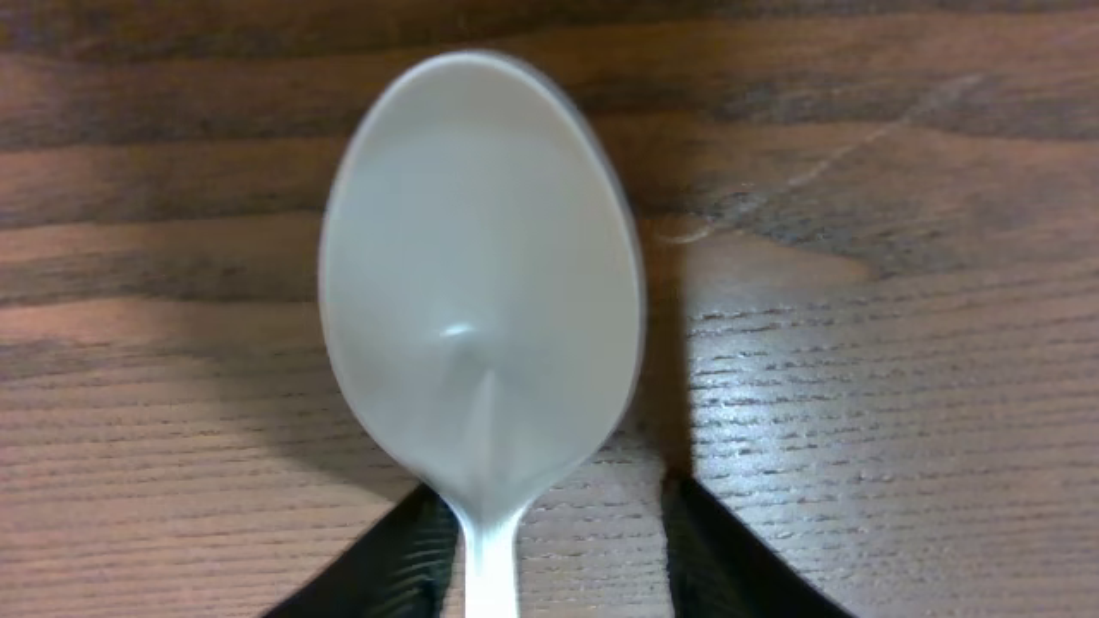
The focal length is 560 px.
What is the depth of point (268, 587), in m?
0.107
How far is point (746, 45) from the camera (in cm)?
6.2
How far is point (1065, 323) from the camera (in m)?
0.080
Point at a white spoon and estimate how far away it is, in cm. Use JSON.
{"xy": [483, 282], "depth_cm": 7.1}
